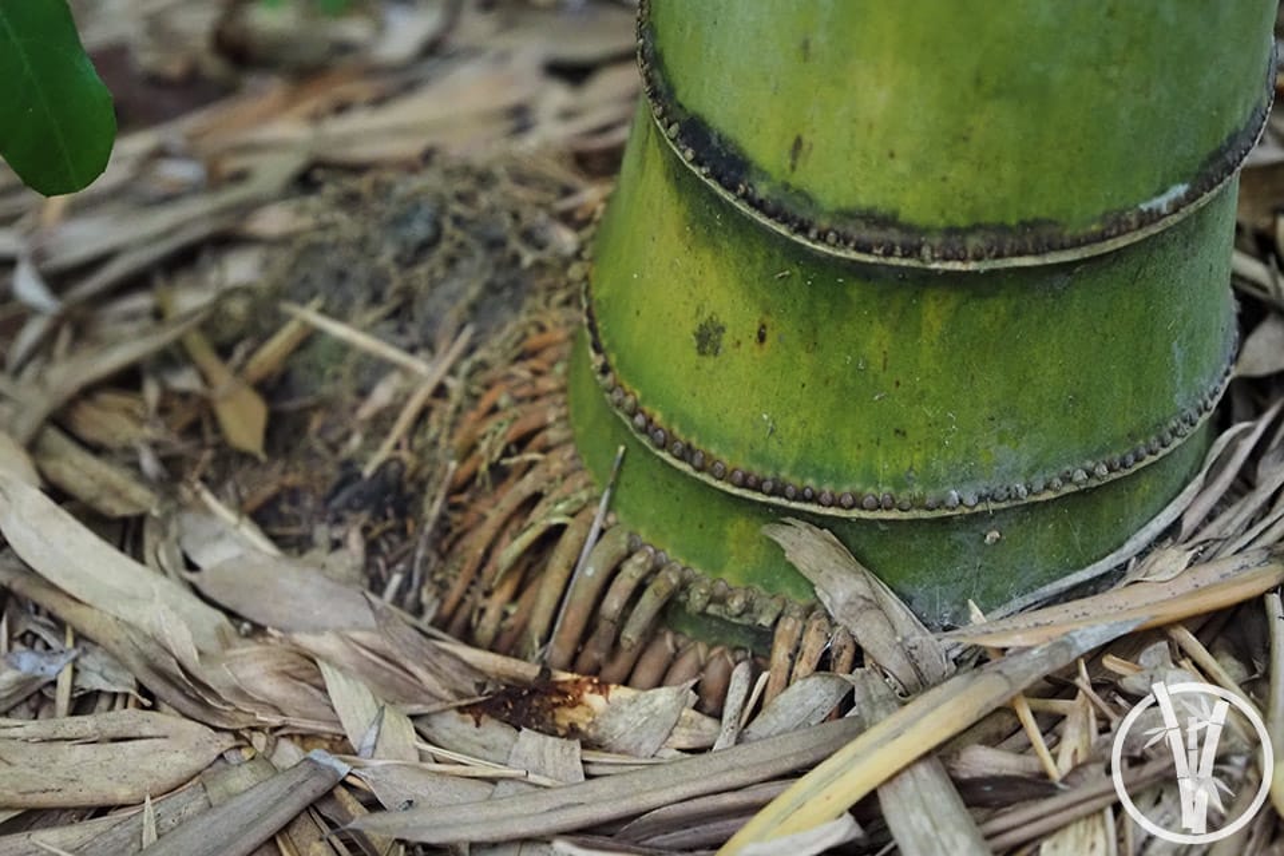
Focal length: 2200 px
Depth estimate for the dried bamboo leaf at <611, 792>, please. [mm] 481 millimeters
